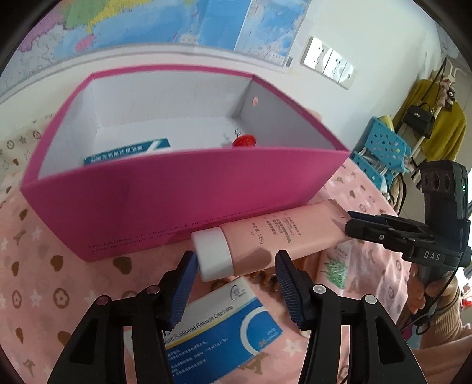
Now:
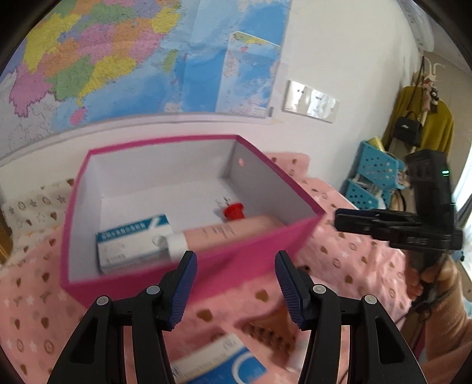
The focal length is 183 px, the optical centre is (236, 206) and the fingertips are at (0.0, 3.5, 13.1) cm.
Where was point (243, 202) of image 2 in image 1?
[254, 135]
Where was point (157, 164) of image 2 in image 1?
[164, 92]
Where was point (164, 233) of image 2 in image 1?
[163, 153]
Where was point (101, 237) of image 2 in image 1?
[89, 160]
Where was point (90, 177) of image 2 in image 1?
[87, 99]
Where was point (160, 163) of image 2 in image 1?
[168, 91]
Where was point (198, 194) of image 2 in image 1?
[205, 126]
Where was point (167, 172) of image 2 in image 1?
[174, 101]
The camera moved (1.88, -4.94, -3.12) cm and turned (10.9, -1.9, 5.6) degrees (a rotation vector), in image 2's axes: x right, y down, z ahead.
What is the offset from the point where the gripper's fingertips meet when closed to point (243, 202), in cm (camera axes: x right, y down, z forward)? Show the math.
Match in image 1: (254, 135)
Lens distortion: too large to triangulate
Depth ~ 35.2 cm
Right of the camera = (x - centre x) * depth / focal length = (243 - 236) * 35.2 / 183 = 1.3 cm
Down from the camera = (y - centre y) * depth / focal length = (202 - 206) * 35.2 / 183 = -0.8 cm
From the fingertips = (right, down, depth) - fingertips = (1.3, -0.8, 35.2) - (0.0, 3.5, 13.1) = (1.3, -4.3, 22.1) cm
Between the fingers? no
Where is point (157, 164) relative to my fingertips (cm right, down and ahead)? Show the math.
Match in image 1: (164, 92)
Lens distortion: too large to triangulate
Depth ~ 30.4 cm
Right of the camera ~ -14.4 cm
Down from the camera ~ -7.6 cm
From the fingertips = (right, down, depth) - fingertips = (-14.4, -7.6, 30.4) - (0.0, 3.5, 13.1) = (-14.4, -11.1, 17.3) cm
Between the fingers? no
